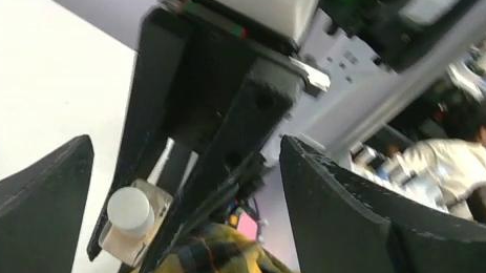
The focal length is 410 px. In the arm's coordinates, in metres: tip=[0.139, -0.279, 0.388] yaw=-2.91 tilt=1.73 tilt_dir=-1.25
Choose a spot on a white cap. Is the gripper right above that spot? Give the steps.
White cap: at (130, 213)
Where the gripper would land: (125, 224)
Error right in the image ≈ 0.002 m
Error up in the image ≈ 0.006 m
Image right, in the arm's axes = (cos(yaw), sin(yaw)) = (cos(-2.91), sin(-2.91)) = (-0.973, -0.230)
Image up, in the arm's axes = (-sin(yaw), cos(yaw)) = (0.230, -0.973)
Move = error right × image right + error up × image up = 0.002 × (-0.973, -0.230) + 0.006 × (0.230, -0.973) = (-0.001, -0.006) m
Goal = tip + move = (0.139, -0.279) + (-0.001, -0.006) = (0.138, -0.285) m
Distance to move = √((-0.001)² + (-0.006)²) = 0.006 m
Lined up (within 0.02 m)? 0.006 < 0.02, so yes
